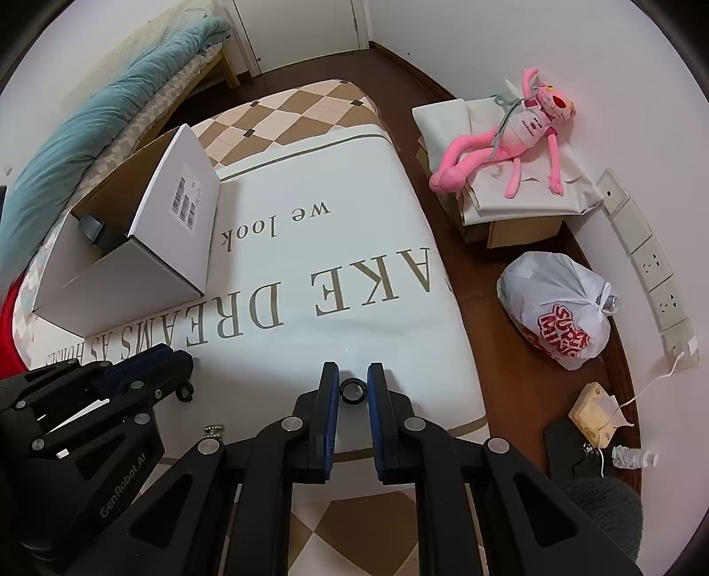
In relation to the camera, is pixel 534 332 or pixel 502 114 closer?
pixel 534 332

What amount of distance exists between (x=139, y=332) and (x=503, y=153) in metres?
0.725

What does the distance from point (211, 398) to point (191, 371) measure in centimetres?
2.2

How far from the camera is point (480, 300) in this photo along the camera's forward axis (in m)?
0.593

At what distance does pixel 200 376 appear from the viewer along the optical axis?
0.142 metres

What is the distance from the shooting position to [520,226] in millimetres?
492

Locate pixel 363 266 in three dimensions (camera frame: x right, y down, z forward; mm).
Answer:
(6, -20, 155)

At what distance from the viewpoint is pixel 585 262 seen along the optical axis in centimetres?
50.5

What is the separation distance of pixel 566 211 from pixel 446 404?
1.924 ft

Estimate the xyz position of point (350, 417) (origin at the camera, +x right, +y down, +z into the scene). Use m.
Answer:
(-0.001, 0.056, 0.124)

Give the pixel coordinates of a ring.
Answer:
(353, 391)

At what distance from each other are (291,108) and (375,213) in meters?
0.205

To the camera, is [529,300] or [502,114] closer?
[529,300]

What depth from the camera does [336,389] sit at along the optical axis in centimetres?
10.6

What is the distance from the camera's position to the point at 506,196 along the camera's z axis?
1.491ft

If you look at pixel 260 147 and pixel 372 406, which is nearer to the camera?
pixel 372 406

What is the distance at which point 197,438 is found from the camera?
0.417ft

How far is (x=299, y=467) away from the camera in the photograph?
6.5 centimetres
